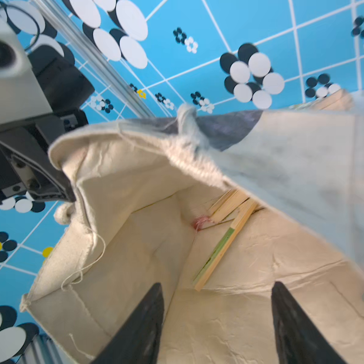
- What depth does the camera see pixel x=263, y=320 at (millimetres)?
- Somewhere near 269 millimetres.
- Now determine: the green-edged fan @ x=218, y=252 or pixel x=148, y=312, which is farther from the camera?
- The green-edged fan @ x=218, y=252, by depth.
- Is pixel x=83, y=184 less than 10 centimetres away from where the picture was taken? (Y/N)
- N
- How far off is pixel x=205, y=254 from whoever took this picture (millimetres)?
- The depth is 396 millimetres.
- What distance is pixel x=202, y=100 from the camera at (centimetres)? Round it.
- It's roughly 64 centimetres from the lens.
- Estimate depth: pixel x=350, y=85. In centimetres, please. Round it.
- Roughly 40 centimetres from the viewpoint.
